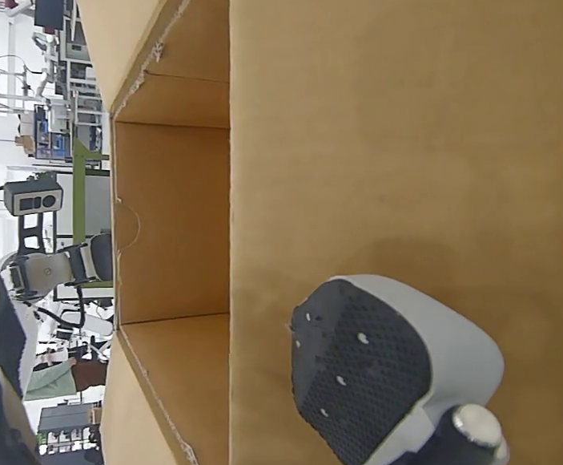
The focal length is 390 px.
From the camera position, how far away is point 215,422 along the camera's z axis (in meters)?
0.224

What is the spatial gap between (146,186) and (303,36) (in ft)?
1.031

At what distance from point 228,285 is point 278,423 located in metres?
0.341

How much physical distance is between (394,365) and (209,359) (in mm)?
264

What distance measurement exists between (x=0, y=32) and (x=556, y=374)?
7544 mm

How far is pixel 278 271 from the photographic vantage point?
4.81 inches

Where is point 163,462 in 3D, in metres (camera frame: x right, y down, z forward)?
(-0.068, 0.136, 0.208)

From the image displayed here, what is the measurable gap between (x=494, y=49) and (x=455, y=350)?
76 mm

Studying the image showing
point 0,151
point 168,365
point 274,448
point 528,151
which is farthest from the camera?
point 0,151

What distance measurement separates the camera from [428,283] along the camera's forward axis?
11.2 centimetres

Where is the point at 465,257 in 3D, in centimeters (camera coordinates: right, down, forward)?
(4.8, 0.7, 11.0)

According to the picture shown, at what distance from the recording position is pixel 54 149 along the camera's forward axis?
17.790 ft

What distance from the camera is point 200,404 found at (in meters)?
0.245

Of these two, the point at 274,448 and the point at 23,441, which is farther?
the point at 274,448

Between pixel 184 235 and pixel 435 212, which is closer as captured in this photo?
pixel 435 212

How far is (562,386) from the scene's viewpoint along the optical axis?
106 millimetres

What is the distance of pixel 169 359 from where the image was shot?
0.313m

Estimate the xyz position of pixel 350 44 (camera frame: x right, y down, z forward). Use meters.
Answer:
(0.019, -0.052, 0.113)

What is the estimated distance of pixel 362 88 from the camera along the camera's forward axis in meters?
0.113

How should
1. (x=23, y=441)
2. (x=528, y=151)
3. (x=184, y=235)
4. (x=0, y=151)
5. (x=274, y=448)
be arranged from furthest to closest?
(x=0, y=151) → (x=184, y=235) → (x=274, y=448) → (x=528, y=151) → (x=23, y=441)

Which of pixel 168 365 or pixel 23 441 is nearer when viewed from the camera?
pixel 23 441

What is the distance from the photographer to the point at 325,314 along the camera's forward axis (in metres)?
0.094

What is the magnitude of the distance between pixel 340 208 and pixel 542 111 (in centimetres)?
5.4
